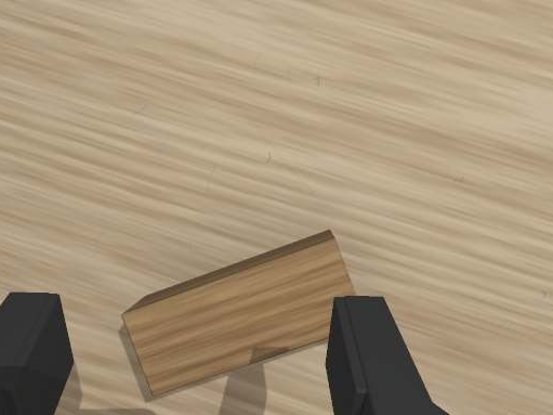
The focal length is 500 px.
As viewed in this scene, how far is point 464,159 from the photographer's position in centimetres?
21.1

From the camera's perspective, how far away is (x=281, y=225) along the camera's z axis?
0.216m

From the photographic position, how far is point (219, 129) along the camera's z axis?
214 mm

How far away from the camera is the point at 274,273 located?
0.603 feet

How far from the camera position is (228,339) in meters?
0.186

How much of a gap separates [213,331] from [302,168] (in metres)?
0.077

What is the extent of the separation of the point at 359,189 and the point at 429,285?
1.97 inches

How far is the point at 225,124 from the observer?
21.4cm

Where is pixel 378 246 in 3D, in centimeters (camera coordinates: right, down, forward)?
(4.3, 1.7, 21.5)

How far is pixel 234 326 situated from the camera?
0.186 metres

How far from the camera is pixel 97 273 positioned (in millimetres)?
221

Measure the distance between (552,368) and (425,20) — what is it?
153mm

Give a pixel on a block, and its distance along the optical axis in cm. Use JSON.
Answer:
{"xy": [238, 313], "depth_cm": 18.5}

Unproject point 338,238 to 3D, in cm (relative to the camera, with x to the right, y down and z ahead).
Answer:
(2.6, 1.3, 21.5)
